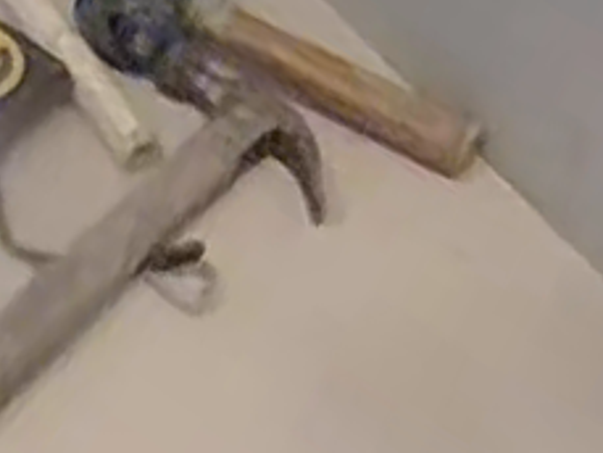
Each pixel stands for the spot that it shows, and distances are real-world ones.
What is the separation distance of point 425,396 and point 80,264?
0.604ft

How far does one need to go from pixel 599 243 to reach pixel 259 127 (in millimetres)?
195

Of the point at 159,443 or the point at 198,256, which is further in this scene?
the point at 198,256

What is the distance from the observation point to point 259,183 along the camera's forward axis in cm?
85.6

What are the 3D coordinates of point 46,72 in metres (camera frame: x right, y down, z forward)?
(-0.137, -0.083, 0.849)

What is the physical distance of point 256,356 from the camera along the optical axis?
78.7 centimetres

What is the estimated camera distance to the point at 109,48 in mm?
869

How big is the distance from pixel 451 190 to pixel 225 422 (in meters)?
0.201

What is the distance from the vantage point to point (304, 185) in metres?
0.859

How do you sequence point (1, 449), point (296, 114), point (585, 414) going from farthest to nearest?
point (296, 114)
point (585, 414)
point (1, 449)

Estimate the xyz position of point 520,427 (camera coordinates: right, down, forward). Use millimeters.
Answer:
(108, 100, 785)

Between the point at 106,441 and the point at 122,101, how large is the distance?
0.686 feet

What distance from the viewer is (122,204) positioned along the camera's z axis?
819mm

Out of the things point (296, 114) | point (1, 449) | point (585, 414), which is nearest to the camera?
point (1, 449)

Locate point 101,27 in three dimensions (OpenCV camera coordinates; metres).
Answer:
(-0.110, -0.110, 0.871)

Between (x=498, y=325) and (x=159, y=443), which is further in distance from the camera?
(x=498, y=325)

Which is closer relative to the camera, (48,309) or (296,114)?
(48,309)

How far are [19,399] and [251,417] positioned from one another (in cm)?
11.1

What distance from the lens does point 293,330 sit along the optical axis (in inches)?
31.61

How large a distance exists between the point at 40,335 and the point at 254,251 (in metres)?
0.126

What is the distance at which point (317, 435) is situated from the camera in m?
0.764

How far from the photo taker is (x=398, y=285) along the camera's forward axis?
2.733 ft

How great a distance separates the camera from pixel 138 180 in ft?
2.775
